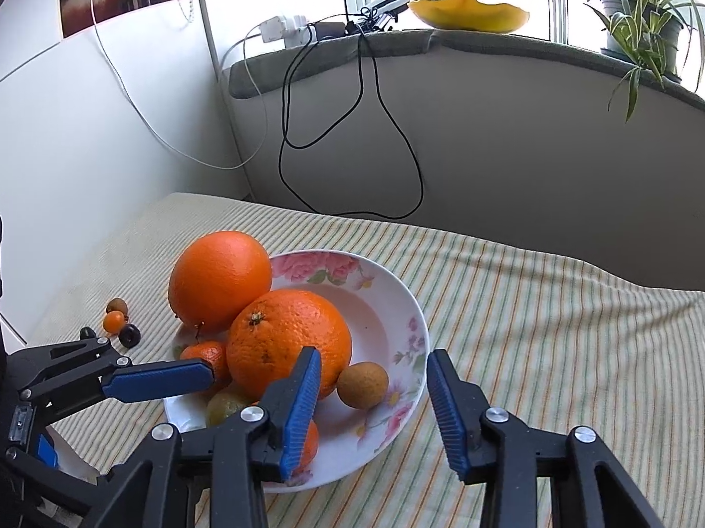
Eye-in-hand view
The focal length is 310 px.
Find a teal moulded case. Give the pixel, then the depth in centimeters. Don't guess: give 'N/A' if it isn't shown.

N/A

